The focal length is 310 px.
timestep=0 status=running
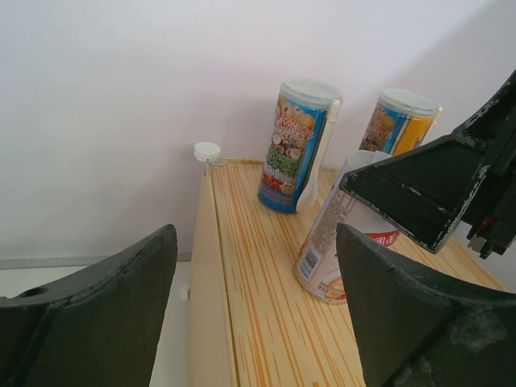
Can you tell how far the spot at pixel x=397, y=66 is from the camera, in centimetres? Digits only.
55.5
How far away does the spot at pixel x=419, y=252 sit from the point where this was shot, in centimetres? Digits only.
36.4
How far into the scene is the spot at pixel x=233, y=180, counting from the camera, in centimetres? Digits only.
41.2
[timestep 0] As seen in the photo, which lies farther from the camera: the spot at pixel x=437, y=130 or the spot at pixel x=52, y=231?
spot at pixel x=437, y=130
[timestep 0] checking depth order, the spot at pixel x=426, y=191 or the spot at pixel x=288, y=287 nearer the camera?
spot at pixel x=426, y=191
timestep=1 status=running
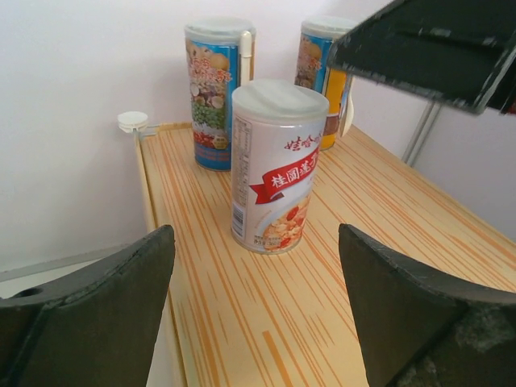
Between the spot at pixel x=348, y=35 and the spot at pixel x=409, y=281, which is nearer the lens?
spot at pixel x=409, y=281
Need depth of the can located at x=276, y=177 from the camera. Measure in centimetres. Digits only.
21.2
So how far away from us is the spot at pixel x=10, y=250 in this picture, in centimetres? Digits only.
54.0
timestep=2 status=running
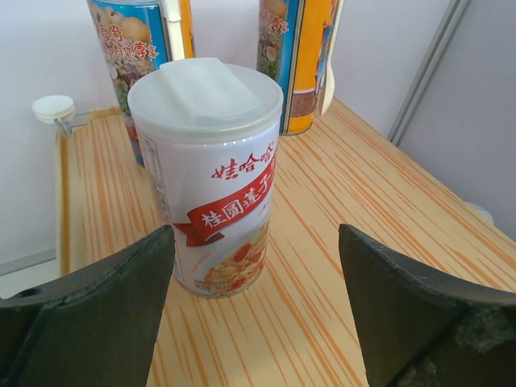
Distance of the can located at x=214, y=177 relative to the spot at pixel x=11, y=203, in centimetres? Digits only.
48.6
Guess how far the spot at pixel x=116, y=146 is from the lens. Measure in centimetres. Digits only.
29.5
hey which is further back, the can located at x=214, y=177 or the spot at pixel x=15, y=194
spot at pixel x=15, y=194
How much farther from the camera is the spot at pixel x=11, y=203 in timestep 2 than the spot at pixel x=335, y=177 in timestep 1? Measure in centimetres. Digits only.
10.5
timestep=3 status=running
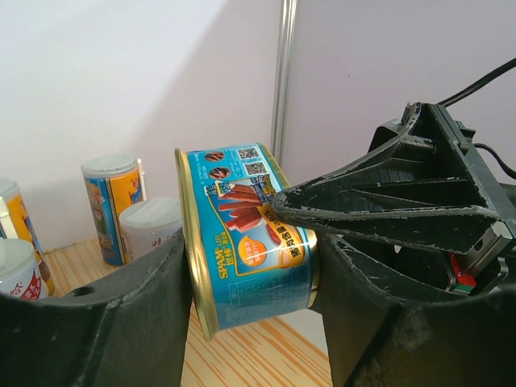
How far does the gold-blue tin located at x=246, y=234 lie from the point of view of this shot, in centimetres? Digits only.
12.3
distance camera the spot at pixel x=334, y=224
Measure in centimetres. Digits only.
12.2
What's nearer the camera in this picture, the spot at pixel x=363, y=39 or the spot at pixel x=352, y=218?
spot at pixel x=352, y=218
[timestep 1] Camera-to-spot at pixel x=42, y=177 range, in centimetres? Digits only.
49.1
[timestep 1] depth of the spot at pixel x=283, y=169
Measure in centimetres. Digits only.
20.8
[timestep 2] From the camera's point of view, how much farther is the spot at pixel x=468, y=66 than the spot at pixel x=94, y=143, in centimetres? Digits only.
36.8
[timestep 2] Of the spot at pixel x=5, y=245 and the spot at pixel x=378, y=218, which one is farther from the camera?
spot at pixel x=5, y=245
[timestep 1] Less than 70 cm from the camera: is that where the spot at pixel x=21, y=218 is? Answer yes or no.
yes
